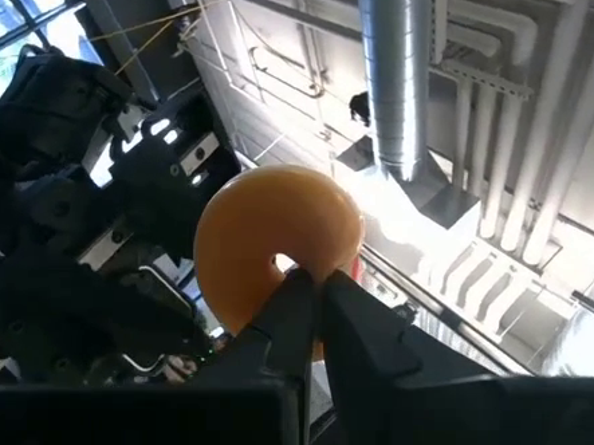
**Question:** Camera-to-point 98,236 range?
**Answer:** Close to 0.18 m.

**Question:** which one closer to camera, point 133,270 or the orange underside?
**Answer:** The orange underside is closer to the camera.

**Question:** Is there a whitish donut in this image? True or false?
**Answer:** false

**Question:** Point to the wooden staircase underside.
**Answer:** I can't find the wooden staircase underside in this picture.

